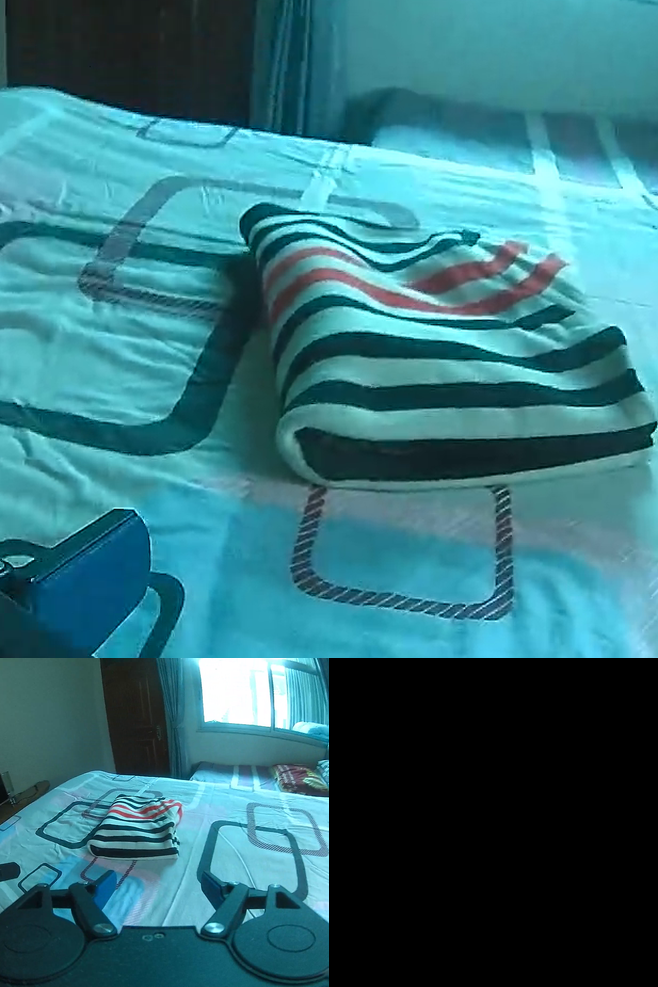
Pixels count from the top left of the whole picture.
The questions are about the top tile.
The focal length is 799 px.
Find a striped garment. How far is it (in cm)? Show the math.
Position in the image: (447, 369)
Edges: (268, 347), (626, 341)
Apparent span = √((626 - 268)² + (347 - 341)²) = 358 px
Real span ≈ 21.6 cm
Depth = focal length · real span / apparent span = 799 · 21.6 / 358 = 48.2 cm
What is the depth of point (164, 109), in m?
2.309
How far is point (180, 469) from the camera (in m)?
0.416
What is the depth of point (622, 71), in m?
2.177
